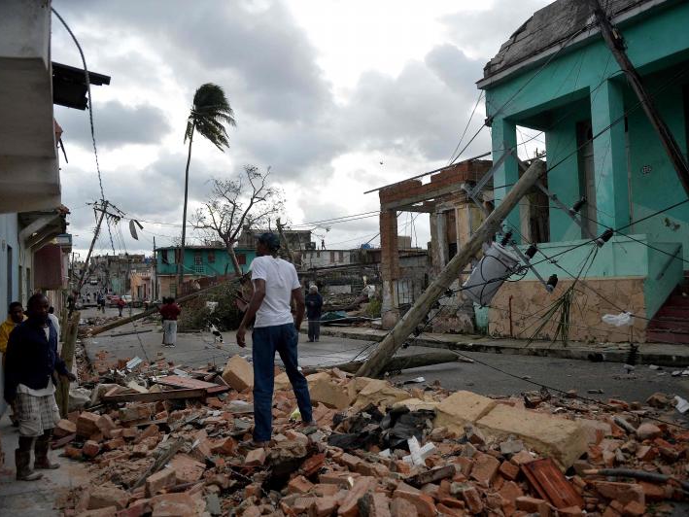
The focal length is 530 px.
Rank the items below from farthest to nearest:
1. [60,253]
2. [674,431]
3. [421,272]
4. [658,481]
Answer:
[421,272] → [60,253] → [674,431] → [658,481]

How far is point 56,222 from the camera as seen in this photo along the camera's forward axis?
1372 cm

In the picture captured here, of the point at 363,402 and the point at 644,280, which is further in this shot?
the point at 644,280

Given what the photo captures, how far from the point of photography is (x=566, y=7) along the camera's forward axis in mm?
13784

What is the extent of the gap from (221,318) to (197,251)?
2932 cm

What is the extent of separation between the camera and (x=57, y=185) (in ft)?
19.2

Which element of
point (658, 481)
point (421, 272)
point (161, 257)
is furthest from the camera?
point (161, 257)

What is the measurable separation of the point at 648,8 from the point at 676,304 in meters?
6.20

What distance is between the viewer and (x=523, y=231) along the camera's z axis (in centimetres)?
1583

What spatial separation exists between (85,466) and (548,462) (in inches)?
159

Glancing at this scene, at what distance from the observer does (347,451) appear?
14.3ft

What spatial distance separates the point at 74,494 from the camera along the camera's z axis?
4.19 metres

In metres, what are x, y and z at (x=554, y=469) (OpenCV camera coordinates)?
(1.40, 1.40, 3.54)

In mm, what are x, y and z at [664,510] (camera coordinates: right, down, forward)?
(1933, 1525, 3214)

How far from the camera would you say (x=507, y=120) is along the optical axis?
591 inches

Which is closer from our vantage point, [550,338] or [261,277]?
[261,277]

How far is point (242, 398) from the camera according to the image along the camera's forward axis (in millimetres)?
6868

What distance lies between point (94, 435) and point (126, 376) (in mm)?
4342

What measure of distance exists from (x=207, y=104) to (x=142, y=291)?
4854 cm

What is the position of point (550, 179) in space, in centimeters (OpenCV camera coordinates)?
(590, -227, 1524)

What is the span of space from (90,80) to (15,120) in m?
2.58

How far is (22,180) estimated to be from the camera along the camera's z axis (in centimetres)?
551

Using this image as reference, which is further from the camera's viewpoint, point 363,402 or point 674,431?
point 363,402
